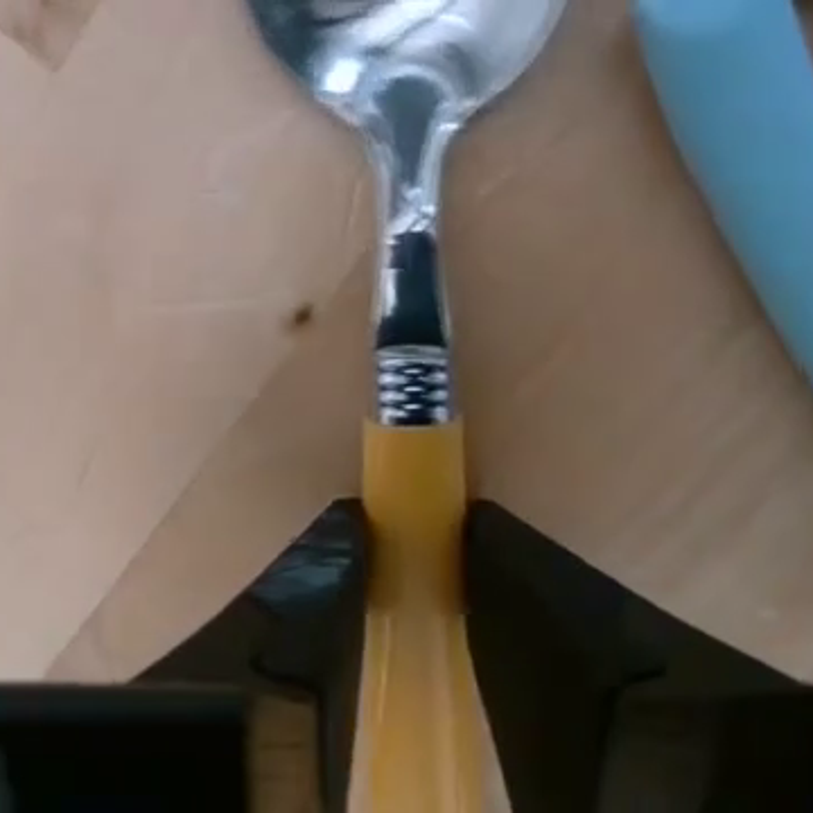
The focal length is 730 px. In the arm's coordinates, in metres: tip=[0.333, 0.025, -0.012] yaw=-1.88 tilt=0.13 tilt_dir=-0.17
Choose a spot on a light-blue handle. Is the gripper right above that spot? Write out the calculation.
Light-blue handle: at (726, 55)
Spot straight below the gripper: (405, 540)
Gap right in the image ≈ 0.032 m
Gap up in the image ≈ 0.063 m
Image right, in the arm's axes = (cos(yaw), sin(yaw)) = (cos(-1.88), sin(-1.88)) = (-0.304, -0.953)
Image up, in the arm's axes = (-sin(yaw), cos(yaw)) = (0.953, -0.304)
Move = gap right · image right + gap up · image up = 0.032 · (-0.304, -0.953) + 0.063 · (0.953, -0.304) = (0.050, -0.050) m
Target = tip + move = (0.333, 0.025) + (0.050, -0.050) = (0.383, -0.025) m
Distance to move = √(0.050² + (-0.050)²) = 0.071 m
Lined up (within 0.02 m)? 0.071 ≥ 0.02, so no
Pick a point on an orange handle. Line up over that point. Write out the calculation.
Orange handle: at (418, 766)
Spot straight below the gripper: (405, 540)
Gap right in the image ≈ 0.001 m
Gap up in the image ≈ -0.030 m
Image right, in the arm's axes = (cos(yaw), sin(yaw)) = (cos(-1.88), sin(-1.88)) = (-0.304, -0.953)
Image up, in the arm's axes = (-sin(yaw), cos(yaw)) = (0.953, -0.304)
Move = gap right · image right + gap up · image up = 0.001 · (-0.304, -0.953) + (-0.030) · (0.953, -0.304) = (-0.029, 0.008) m
Target = tip + move = (0.333, 0.025) + (-0.029, 0.008) = (0.304, 0.033) m
Distance to move = √((-0.029)² + 0.008²) = 0.030 m
Lined up before the move (within 0.02 m)? 0.030 ≥ 0.02, so no
